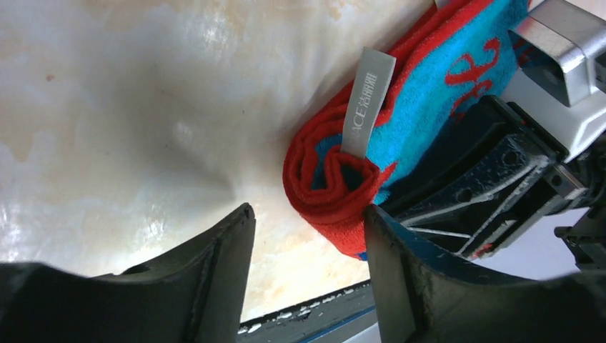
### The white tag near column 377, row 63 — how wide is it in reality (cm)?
Approximately 1.3 cm

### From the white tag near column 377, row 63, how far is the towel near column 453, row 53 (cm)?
Approximately 7.1 cm

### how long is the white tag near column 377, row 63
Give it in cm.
Approximately 4.6 cm

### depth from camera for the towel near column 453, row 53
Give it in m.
Approximately 0.166 m

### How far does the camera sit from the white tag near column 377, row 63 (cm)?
Approximately 12.2 cm

